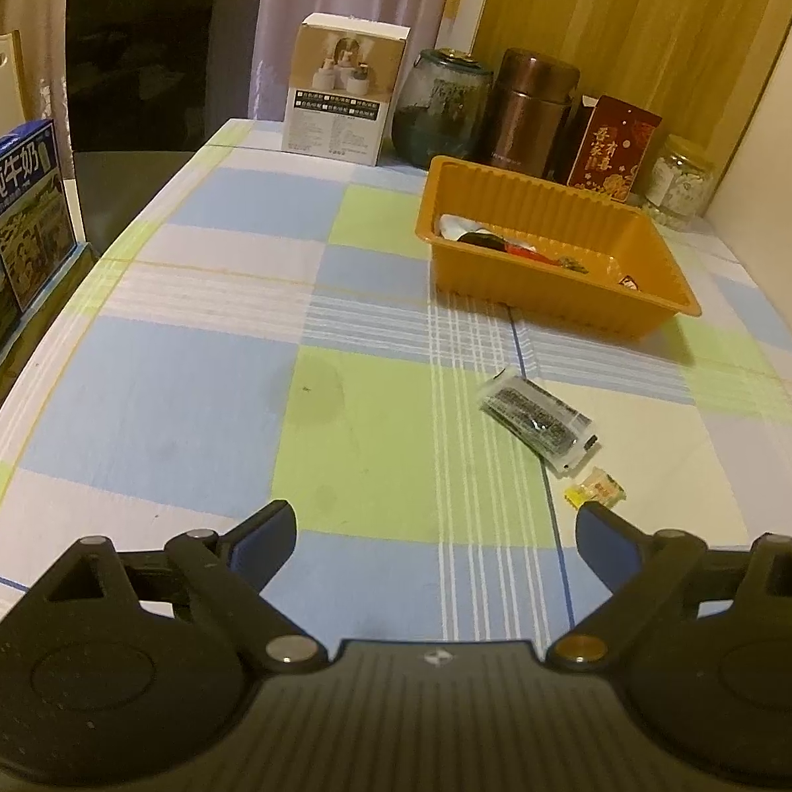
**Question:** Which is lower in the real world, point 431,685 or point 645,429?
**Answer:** point 645,429

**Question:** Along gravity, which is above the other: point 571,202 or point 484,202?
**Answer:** point 571,202

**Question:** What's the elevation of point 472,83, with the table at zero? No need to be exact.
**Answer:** 133 mm

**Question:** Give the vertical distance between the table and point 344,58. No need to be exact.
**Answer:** 143 mm

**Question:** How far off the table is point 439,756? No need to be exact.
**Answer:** 199 mm

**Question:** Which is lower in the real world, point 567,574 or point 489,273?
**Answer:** point 567,574

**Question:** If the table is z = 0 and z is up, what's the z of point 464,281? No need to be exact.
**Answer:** 16 mm

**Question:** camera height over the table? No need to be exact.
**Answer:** 255 mm

